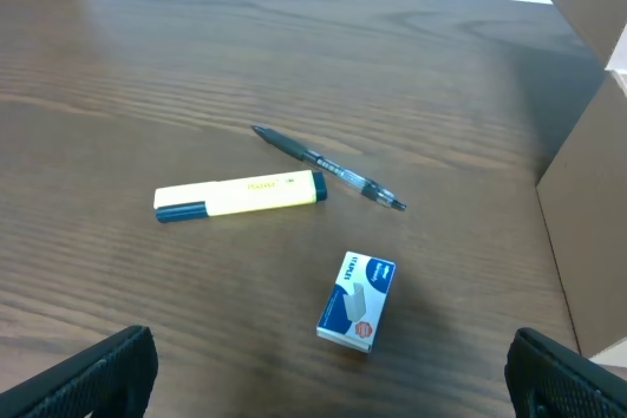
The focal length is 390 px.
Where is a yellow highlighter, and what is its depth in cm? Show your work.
Location: (239, 194)
Opposite edges: (154, 206), (323, 185)
Span in the image = sqrt((323 - 154)^2 + (206 - 185)^2) = 170 px
Physical span: about 11.5 cm
Depth = focal length * physical span / span in the image = 390 * 11.5 / 170 = 26.4 cm
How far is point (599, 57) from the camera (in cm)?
22.9
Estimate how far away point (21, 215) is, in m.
0.26
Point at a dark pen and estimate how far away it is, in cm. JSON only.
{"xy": [328, 168], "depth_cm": 29.3}
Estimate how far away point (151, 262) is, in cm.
24.3
